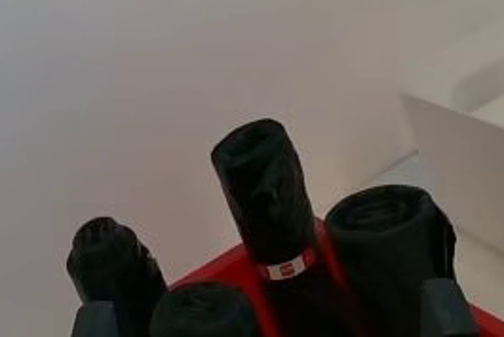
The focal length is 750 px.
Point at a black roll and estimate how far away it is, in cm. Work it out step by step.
Position in the image: (255, 160)
Endpoints: (255, 262), (315, 239)
Apparent size = sqrt((315 - 255)^2 + (262 - 239)^2) = 64 px
Actual size ≈ 3.6 cm
Depth = focal length * actual size / apparent size = 750 * 3.6 / 64 = 42.2 cm
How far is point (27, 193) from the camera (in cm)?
50.1
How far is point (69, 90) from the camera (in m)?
0.503
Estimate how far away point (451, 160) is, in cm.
50.5
